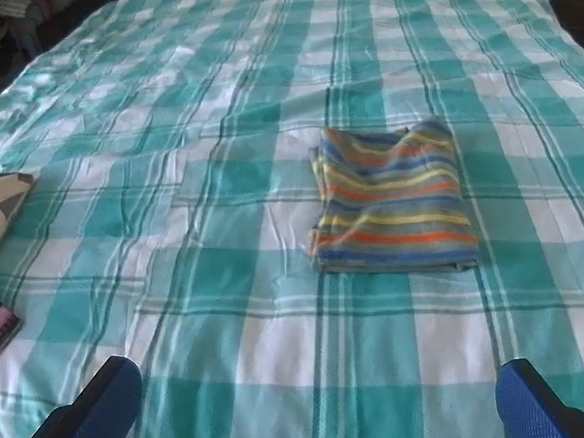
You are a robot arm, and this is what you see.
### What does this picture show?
A folded, multicoloured striped cloth item lies on a teal-and-white checked fabric, with dark gripper tips at the bottom corners and other items partly visible at the left edge.

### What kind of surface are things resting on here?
A checked cloth cover

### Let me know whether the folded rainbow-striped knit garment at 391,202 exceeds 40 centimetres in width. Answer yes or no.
No

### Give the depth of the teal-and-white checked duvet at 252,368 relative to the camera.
Roughly 38.6 centimetres

